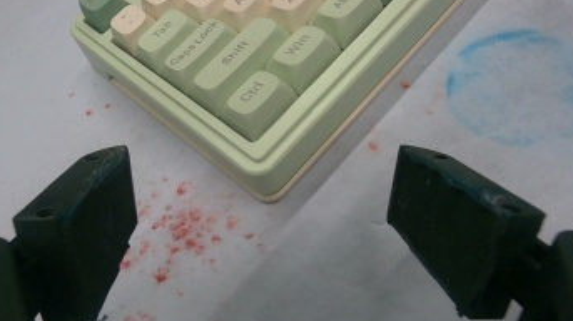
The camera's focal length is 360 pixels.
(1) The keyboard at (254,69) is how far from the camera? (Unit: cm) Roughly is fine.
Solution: 13
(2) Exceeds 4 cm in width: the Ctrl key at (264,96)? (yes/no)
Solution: No.
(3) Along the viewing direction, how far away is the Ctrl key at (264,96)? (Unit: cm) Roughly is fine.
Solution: 12
